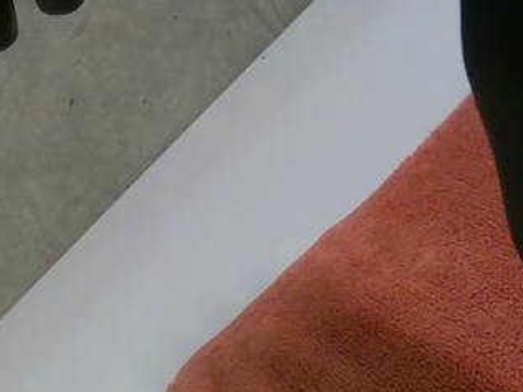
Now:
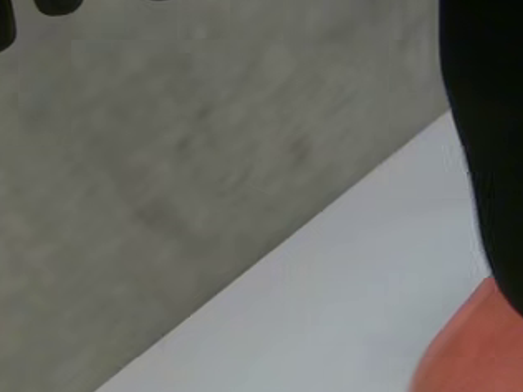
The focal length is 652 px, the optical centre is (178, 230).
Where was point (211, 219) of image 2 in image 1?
out of view
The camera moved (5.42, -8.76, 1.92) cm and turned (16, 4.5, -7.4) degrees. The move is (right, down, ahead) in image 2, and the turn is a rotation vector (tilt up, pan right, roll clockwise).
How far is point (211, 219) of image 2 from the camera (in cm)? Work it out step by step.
Match in image 1: out of view, so can't triangulate
Estimated depth ≈ 69.1 cm
